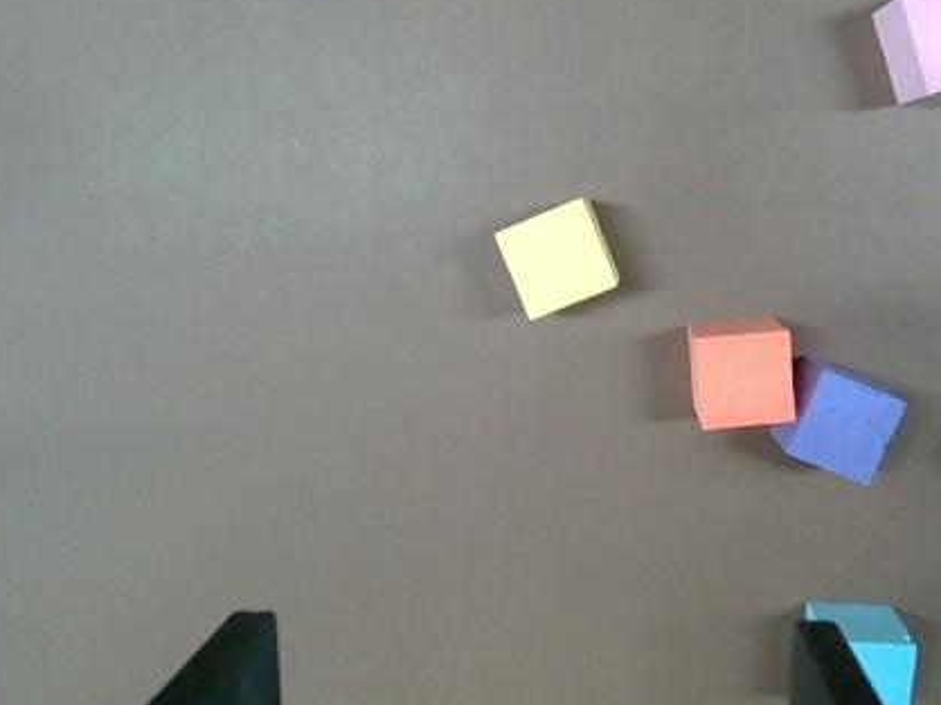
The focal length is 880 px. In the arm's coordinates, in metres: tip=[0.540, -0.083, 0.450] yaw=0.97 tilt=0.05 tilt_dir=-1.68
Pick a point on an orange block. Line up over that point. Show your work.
Orange block: at (741, 359)
Where the gripper would land: (602, 353)
Offset right in the image ≈ 0.090 m
Offset up in the image ≈ 0.003 m
Image right, in the arm's axes = (cos(yaw), sin(yaw)) = (cos(0.97), sin(0.97)) = (0.565, 0.825)
Image up, in the arm's axes = (-sin(yaw), cos(yaw)) = (-0.825, 0.565)
Move = offset right · image right + offset up · image up = 0.090 · (0.565, 0.825) + 0.003 · (-0.825, 0.565) = (0.048, 0.076) m
Goal = tip + move = (0.540, -0.083) + (0.048, 0.076) = (0.588, -0.007) m
Length of the move = √(0.048² + 0.076²) = 0.090 m
Lined up before moving (within 0.02 m)? 0.090 ≥ 0.02, so no
